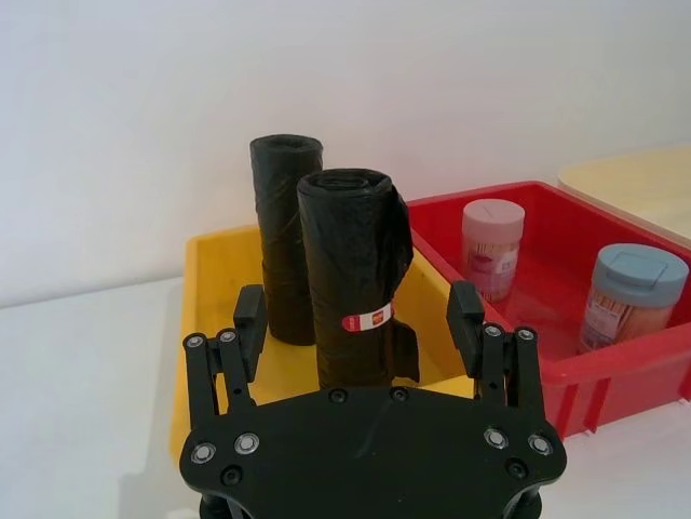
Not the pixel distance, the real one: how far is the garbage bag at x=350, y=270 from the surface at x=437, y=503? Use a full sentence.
A string stretched from the garbage bag at x=350, y=270 to the surface at x=437, y=503 would measure 136 mm.

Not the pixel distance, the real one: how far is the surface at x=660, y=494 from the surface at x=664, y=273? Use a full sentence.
A string stretched from the surface at x=660, y=494 to the surface at x=664, y=273 would measure 131 mm.

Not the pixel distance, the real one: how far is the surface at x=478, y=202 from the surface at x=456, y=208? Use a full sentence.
A string stretched from the surface at x=478, y=202 to the surface at x=456, y=208 would measure 52 mm.

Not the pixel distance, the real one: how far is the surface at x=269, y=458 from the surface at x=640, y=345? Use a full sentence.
A string stretched from the surface at x=269, y=458 to the surface at x=640, y=345 would measure 230 mm.

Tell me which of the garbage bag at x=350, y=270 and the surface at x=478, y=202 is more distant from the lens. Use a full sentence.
Comparing the surface at x=478, y=202 and the garbage bag at x=350, y=270, the more distant object is the surface at x=478, y=202.

